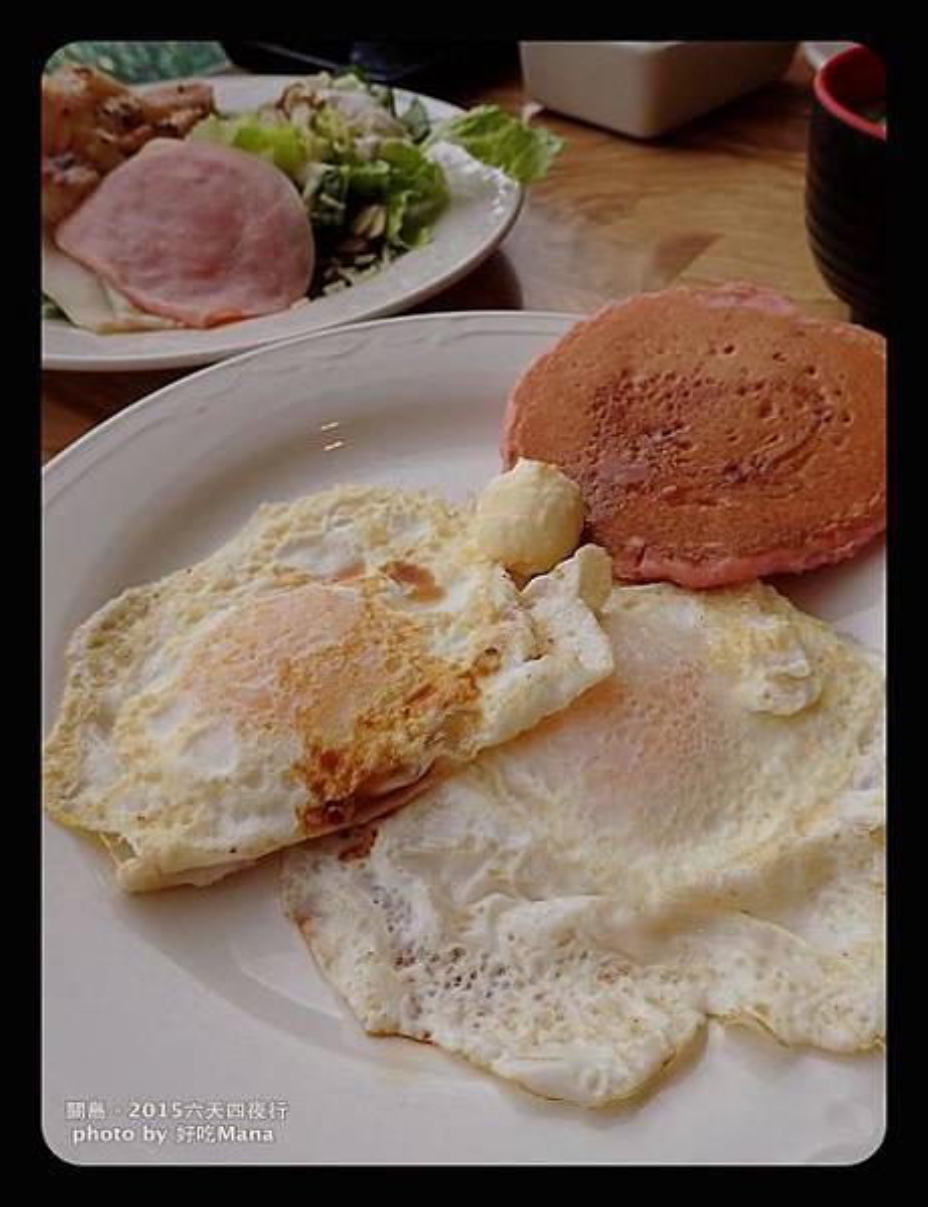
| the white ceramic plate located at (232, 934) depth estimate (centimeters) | 43.3 |
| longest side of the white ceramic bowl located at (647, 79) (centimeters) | 9.8 |
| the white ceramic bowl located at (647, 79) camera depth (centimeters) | 71.3 |
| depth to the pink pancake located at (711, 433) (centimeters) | 50.9 |
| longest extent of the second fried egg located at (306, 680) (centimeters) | 14.0 |
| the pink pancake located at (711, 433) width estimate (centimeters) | 10.0 |
